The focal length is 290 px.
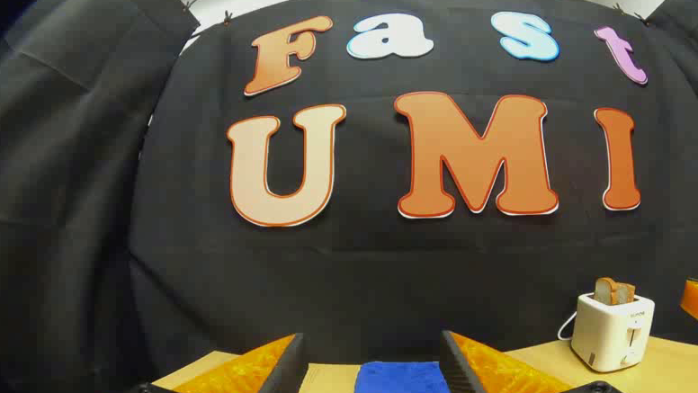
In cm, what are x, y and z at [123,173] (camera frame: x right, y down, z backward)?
(-66.4, -9.3, -65.3)

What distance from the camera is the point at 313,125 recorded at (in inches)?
24.47

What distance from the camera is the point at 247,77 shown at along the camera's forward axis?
2.383 ft

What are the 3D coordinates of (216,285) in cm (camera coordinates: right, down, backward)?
(-31.3, 22.9, -59.1)

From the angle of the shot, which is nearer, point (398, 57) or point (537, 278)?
point (537, 278)

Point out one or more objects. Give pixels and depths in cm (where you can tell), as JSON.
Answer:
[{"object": "white toaster", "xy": [612, 327]}, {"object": "blue cloth", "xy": [402, 383], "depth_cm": 38.6}]

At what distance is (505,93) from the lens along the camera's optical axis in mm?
563

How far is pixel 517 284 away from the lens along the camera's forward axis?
1.689 feet

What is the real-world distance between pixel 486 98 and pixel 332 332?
0.685 meters

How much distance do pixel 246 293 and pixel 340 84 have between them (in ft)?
1.918

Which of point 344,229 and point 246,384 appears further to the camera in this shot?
point 344,229

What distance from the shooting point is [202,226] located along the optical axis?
61.7cm

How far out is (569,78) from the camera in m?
0.530

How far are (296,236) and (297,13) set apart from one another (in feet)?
2.593

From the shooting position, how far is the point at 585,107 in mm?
505

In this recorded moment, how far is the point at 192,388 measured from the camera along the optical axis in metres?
0.074

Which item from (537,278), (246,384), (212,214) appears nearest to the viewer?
(246,384)

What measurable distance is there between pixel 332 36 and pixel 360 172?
465mm
